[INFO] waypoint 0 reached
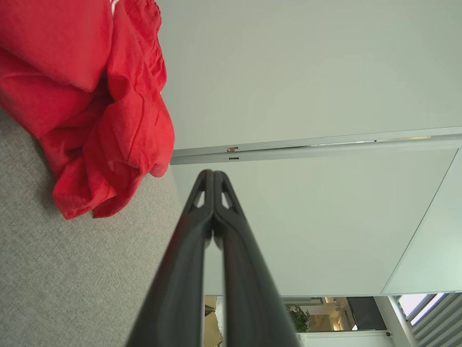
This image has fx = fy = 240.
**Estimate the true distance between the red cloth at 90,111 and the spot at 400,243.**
111.3 centimetres

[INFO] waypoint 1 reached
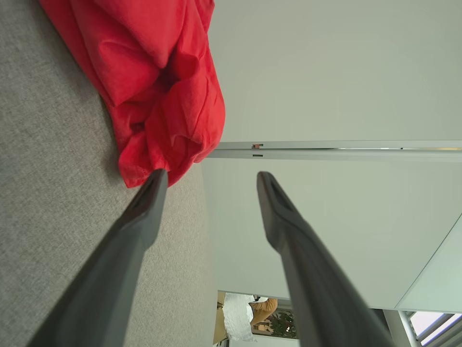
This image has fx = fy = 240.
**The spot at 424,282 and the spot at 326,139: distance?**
78.2 centimetres

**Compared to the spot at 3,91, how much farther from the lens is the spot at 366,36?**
39.9 centimetres

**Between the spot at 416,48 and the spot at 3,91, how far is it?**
64.3 centimetres

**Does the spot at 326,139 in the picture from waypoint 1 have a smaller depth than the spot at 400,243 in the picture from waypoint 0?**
yes

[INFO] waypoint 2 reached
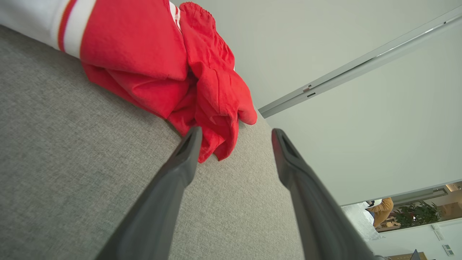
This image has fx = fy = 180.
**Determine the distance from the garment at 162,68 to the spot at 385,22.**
65.5 centimetres

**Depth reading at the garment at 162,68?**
13.6 centimetres

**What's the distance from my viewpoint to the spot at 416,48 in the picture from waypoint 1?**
47.9 centimetres

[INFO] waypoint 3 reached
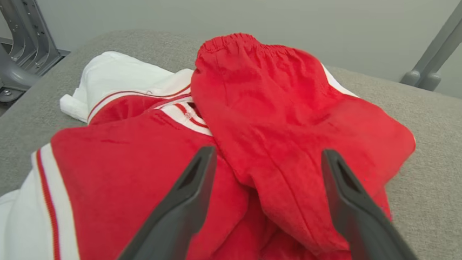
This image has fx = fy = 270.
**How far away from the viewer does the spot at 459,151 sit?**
25.9 centimetres

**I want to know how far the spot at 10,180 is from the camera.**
21.1 centimetres

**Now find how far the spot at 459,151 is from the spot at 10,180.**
42.3 centimetres

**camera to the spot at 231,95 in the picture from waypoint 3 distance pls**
22.0 centimetres

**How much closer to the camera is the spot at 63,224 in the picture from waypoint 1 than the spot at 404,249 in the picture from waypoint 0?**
84.2 centimetres

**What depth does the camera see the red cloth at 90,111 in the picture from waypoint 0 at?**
14.8 centimetres

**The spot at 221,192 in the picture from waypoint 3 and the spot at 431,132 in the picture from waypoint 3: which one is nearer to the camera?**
the spot at 221,192 in the picture from waypoint 3

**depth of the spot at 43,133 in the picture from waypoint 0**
11.7 centimetres

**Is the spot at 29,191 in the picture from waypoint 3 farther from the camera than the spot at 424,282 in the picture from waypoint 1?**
no

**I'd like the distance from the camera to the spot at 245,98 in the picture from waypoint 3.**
21.5 centimetres

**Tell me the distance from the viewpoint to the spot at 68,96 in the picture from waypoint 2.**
12.7 centimetres

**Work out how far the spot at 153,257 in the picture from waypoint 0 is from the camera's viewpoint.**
28.8 centimetres

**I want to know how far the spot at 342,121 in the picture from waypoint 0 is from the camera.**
62.5 centimetres

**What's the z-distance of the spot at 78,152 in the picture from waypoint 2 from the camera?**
12.0 centimetres

